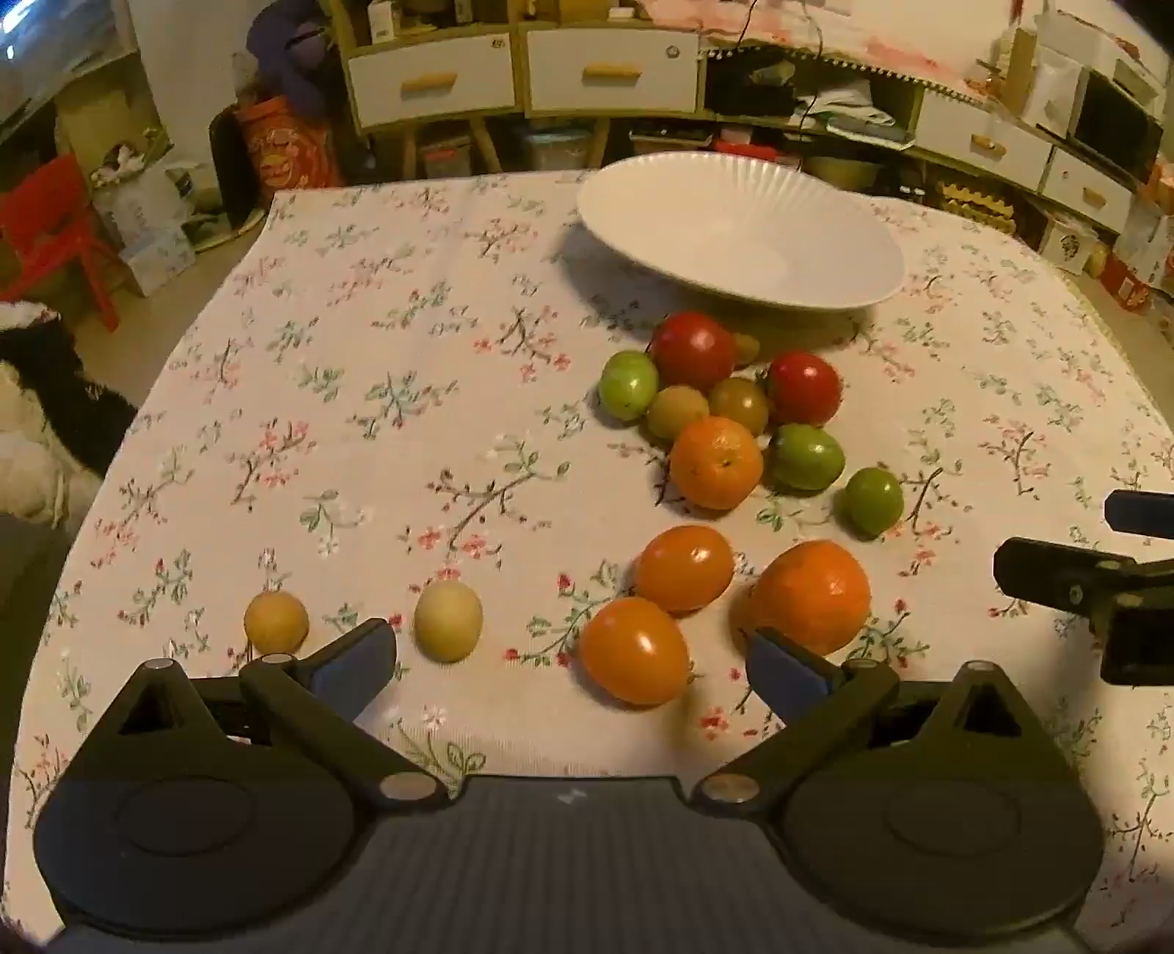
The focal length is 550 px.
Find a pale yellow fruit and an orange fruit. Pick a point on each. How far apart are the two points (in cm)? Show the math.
Pale yellow fruit: at (448, 621), depth: about 17.8 cm
Orange fruit: at (635, 650), depth: about 16.4 cm
Offset in the image plane: about 6.1 cm
Depth offset = 17.8 - 16.4 = 1.4 cm
Total distance = sqrt(offset in the image plane^2 + depth offset^2) = sqrt(6.1^2 + 1.4^2) = 6.3 cm
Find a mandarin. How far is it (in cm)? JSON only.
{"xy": [811, 596], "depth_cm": 16.1}
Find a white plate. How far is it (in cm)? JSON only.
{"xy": [742, 228], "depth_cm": 33.6}
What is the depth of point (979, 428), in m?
0.235
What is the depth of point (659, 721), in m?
0.173
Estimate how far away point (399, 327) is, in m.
0.294
